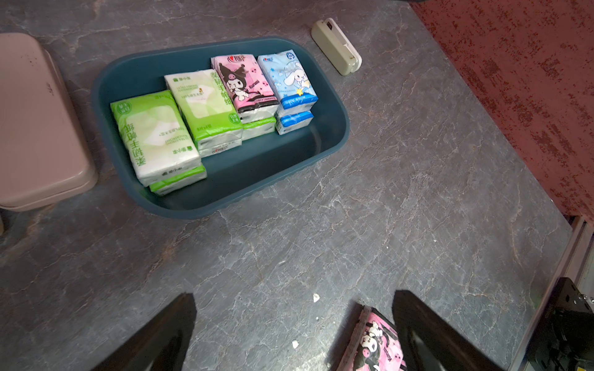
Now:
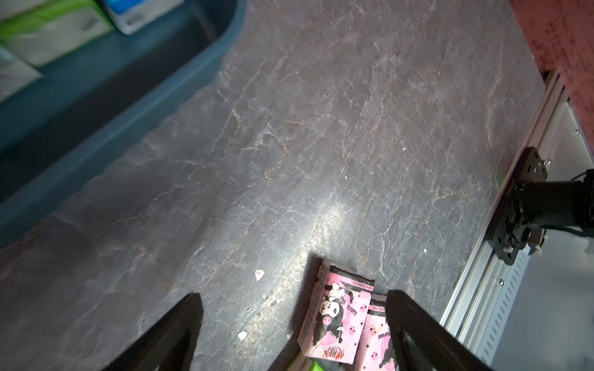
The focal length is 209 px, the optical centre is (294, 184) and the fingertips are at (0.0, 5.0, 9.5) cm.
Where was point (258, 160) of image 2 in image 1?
[329, 215]
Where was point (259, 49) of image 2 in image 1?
[340, 153]
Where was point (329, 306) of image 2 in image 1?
[369, 340]
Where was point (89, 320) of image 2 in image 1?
[212, 282]
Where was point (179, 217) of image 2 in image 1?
[277, 235]
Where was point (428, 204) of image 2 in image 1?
[459, 295]
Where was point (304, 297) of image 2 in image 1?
[345, 335]
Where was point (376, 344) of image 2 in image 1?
out of view
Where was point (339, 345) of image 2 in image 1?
out of view
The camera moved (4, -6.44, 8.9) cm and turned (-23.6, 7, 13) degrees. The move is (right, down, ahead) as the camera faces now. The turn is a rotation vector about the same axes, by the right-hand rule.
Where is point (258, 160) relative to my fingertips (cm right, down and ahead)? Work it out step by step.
In image 1: (329, 215)
Lens distortion: small
Without the rotation = (329, 215) rotated by (23.6, -7, -13) degrees = (300, 122)
Shift in x = 300 - 258 = 42 px
Pixels from centre = 300 - 294 = 6 px
Depth = (focal length · move right - pixels from centre · move ahead) / shift = (209 · 4 - 6 · 8.9) / 42 = (836 - 53.4) / 42 = 782.6 / 42 = 18.6 cm
Right of the camera = (x - centre x) · depth / focal length = (258 - 294) · 18.6 / 209 = -3.2 cm
Down from the camera = (y - centre y) · depth / focal length = (160 - 184) · 18.6 / 209 = -2.1 cm
From the fingertips = (right, down, depth) - fingertips = (-3.2, -2.1, 18.6) - (0.0, 5.0, 9.5) = (-3.2, -7.1, 9.1) cm
Is that point where the fingertips would close? no
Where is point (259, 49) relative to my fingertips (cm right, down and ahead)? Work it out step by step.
In image 1: (340, 153)
Lens distortion: small
Without the rotation = (340, 153) rotated by (23.6, -7, -13) degrees = (299, 47)
Shift in x = 299 - 259 = 40 px
Pixels from centre = 299 - 294 = 5 px
Depth = (focal length · move right - pixels from centre · move ahead) / shift = (209 · 4 - 5 · 8.9) / 40 = (836 - 44.5) / 40 = 791.5 / 40 = 19.8 cm
Right of the camera ≈ -3.4 cm
Down from the camera ≈ -11.9 cm
From the fingertips = (right, down, depth) - fingertips = (-3.4, -11.9, 19.8) - (0.0, 5.0, 9.5) = (-3.4, -16.9, 10.3) cm
Is that point where the fingertips would close? no
